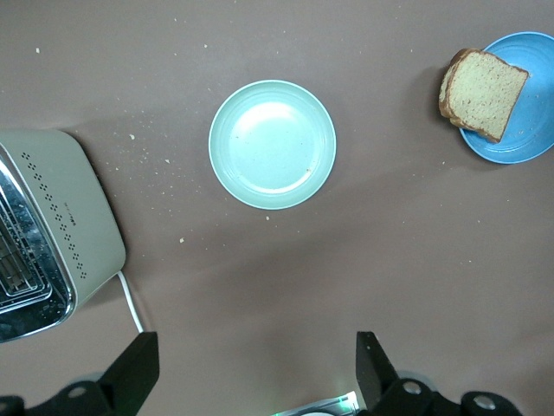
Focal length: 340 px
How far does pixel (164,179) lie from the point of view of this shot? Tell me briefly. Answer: Somewhere near 547 mm.
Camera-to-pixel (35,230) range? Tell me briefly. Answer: Depth: 375 mm.
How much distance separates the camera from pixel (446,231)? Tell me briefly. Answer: About 592 mm from the camera.
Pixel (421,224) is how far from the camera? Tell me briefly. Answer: About 587 mm from the camera.
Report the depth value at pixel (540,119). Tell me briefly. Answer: Depth: 546 mm.
